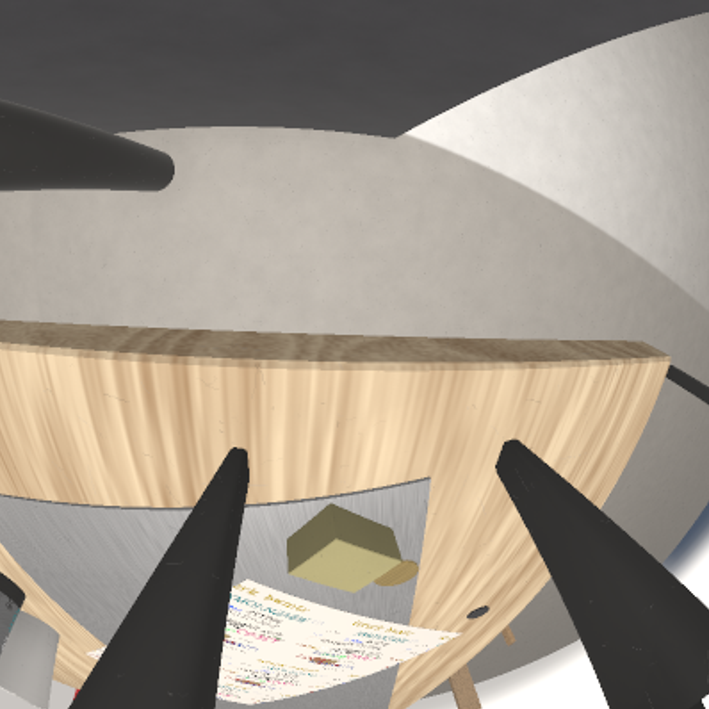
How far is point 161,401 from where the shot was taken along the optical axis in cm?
10.5

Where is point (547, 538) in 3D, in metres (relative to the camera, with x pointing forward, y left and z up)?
(0.086, -0.057, -0.054)

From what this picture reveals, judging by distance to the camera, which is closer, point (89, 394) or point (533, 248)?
point (89, 394)

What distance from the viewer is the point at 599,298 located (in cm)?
93.3

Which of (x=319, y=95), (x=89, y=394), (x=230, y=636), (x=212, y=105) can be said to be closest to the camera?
(x=89, y=394)

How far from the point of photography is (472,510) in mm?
155

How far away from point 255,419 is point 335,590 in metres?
0.118

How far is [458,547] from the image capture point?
0.550ft

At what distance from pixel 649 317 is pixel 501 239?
783 mm

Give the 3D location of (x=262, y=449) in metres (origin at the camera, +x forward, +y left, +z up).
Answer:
(0.119, 0.031, -0.033)

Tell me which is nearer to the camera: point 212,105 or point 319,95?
point 319,95

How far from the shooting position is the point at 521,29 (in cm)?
17.1

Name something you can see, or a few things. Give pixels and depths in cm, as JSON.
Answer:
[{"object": "block", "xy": [342, 549], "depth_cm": 11.9}, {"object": "coin", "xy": [398, 574], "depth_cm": 16.2}]

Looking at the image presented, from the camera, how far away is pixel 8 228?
1.804 feet

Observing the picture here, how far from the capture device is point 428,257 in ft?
2.579

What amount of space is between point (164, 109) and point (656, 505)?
3.152 m

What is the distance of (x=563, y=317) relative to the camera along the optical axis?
0.930 m

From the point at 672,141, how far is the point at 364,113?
122.2 centimetres
